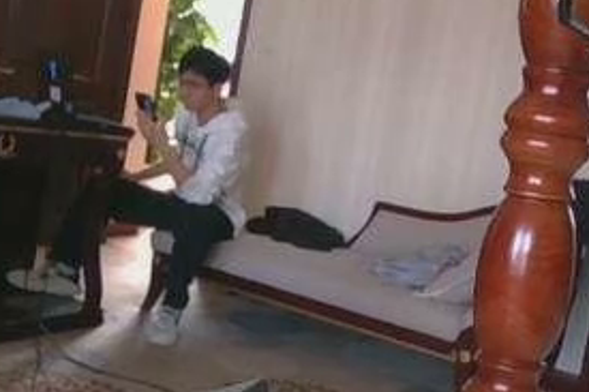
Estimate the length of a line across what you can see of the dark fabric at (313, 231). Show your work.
Actual size ≈ 42.7 cm
Endpoints: (260, 216), (344, 241)
Apparent size = √((344 - 260)² + (241 - 216)²) = 88 px
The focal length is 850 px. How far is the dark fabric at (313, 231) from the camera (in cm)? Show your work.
Depth = focal length · actual size / apparent size = 850 · 42.7 / 88 = 412.4 cm
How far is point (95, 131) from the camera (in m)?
3.226
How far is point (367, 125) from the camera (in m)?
4.130
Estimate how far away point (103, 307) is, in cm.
366.0
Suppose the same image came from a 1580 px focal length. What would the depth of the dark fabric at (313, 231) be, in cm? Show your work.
Depth = focal length · actual size / apparent size = 1580 · 42.7 / 88 = 766.7 cm
